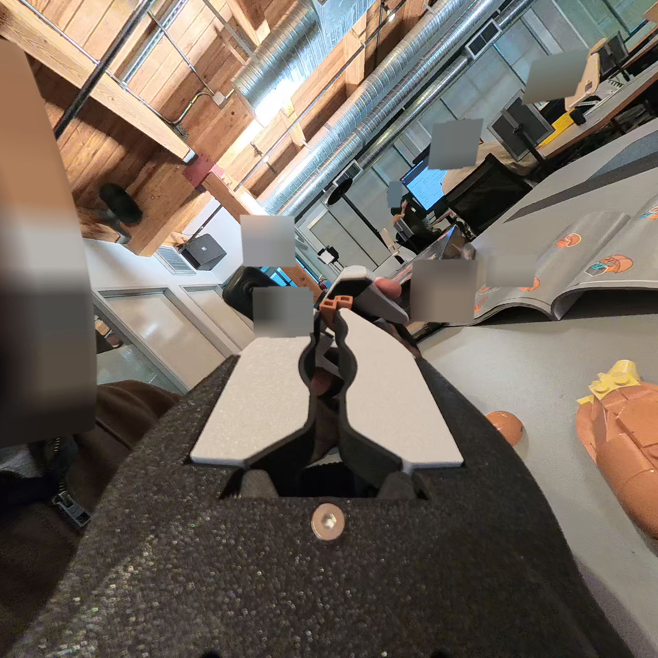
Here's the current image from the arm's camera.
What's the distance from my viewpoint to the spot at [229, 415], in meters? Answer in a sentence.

In camera coordinates, the spot at [229, 415] has a depth of 0.074 m.

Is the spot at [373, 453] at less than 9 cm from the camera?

yes

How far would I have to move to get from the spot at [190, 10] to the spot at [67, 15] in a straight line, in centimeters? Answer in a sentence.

The segment joining the spot at [190, 10] and the spot at [67, 15] has a length of 91.8 cm.

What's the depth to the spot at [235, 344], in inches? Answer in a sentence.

The spot at [235, 344] has a depth from the camera of 140.3 in.

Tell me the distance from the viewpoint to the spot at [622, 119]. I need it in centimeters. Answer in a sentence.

The camera sees the spot at [622, 119] at a depth of 355.0 cm.

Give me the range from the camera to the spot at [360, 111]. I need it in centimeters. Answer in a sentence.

The spot at [360, 111] has a depth from the camera of 426.9 cm.

